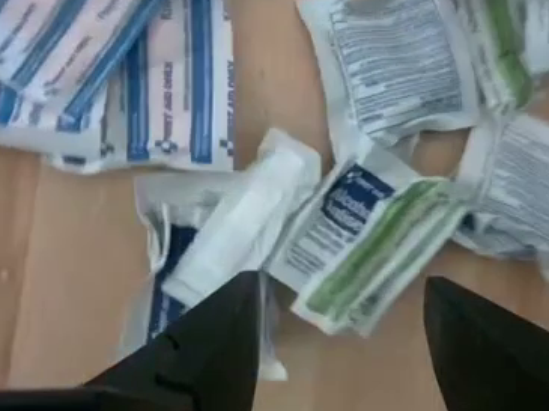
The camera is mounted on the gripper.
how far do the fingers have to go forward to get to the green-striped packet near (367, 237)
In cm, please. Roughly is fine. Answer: 4
